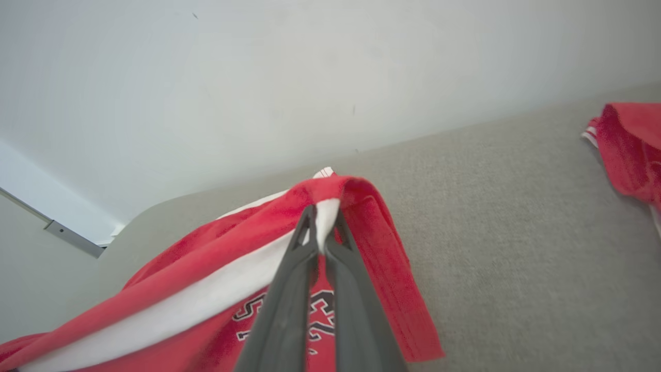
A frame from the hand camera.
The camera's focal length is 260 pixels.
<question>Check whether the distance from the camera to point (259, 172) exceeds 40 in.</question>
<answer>No.</answer>
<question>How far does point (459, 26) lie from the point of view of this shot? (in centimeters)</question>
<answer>34.2 cm.</answer>
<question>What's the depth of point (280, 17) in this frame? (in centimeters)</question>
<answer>37.8 cm.</answer>
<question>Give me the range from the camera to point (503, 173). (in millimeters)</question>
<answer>228 mm.</answer>
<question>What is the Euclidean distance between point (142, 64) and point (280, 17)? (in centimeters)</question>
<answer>30.3 cm.</answer>
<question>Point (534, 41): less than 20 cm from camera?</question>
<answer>No.</answer>
